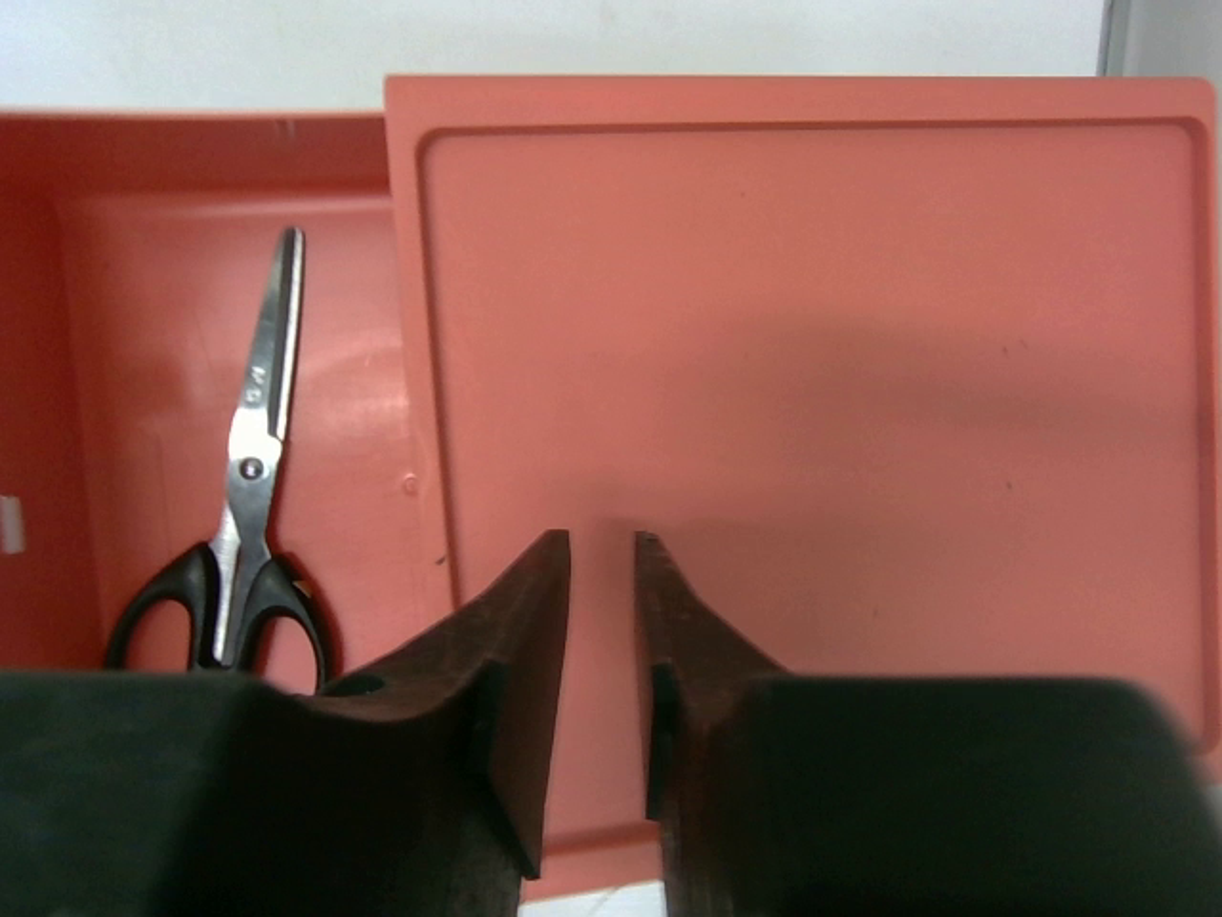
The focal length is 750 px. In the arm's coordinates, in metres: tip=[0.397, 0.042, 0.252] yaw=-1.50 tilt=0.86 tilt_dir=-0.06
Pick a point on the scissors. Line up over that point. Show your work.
Scissors: at (231, 583)
Spot straight below the gripper: (588, 534)
Error right in the image ≈ -0.101 m
Error up in the image ≈ -0.021 m
Image right, in the arm's axes = (cos(yaw), sin(yaw)) = (cos(-1.50), sin(-1.50)) = (0.071, -0.997)
Image up, in the arm's axes = (-sin(yaw), cos(yaw)) = (0.997, 0.071)
Move = error right × image right + error up × image up = -0.101 × (0.071, -0.997) + (-0.021) × (0.997, 0.071) = (-0.028, 0.099) m
Goal = tip + move = (0.397, 0.042) + (-0.028, 0.099) = (0.369, 0.141) m
Distance to move = √((-0.028)² + 0.099²) = 0.103 m
Lined up to begin with (within 0.02 m)? 0.103 ≥ 0.02, so no
